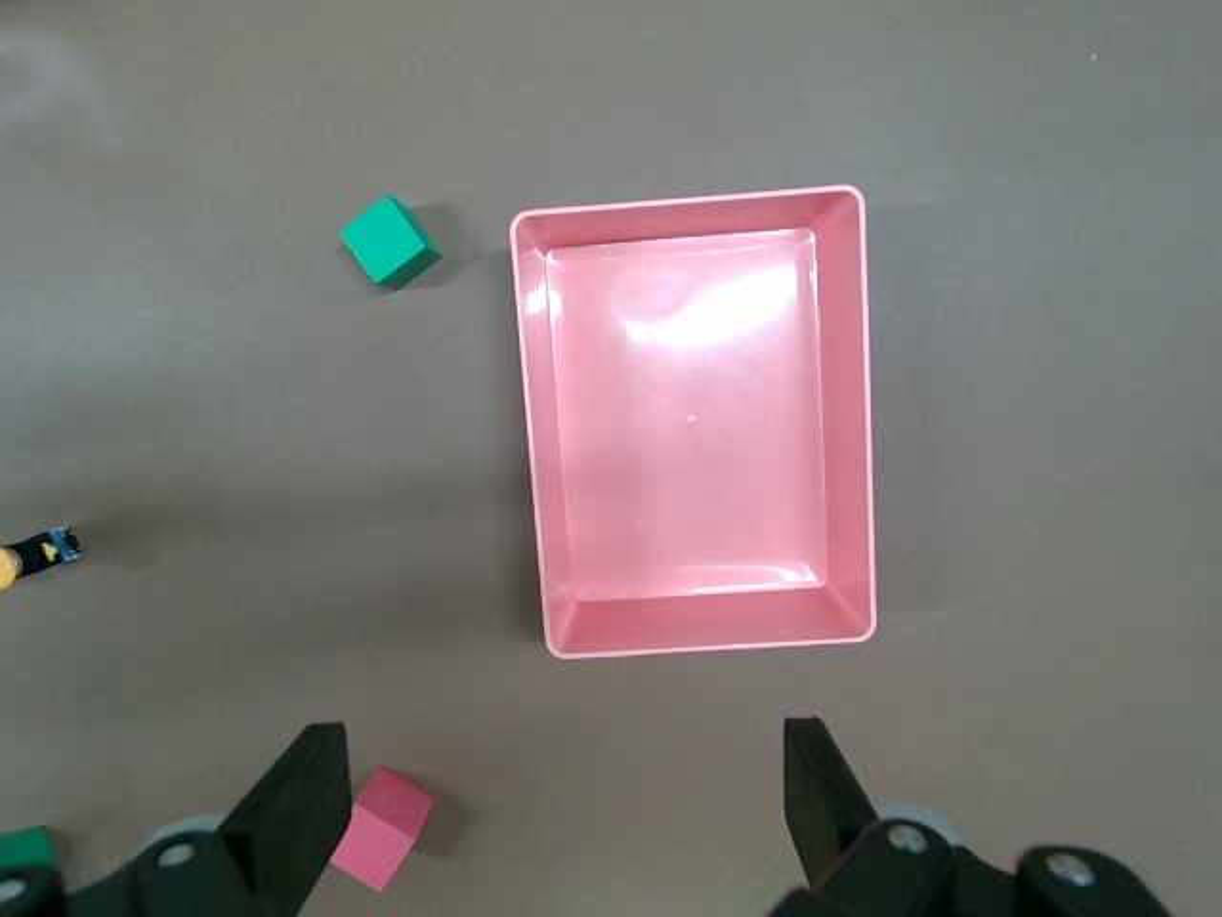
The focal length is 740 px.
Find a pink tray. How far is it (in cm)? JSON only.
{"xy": [692, 631], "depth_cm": 57.0}
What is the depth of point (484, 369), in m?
0.62
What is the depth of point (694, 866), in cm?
67.4
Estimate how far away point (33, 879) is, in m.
0.10
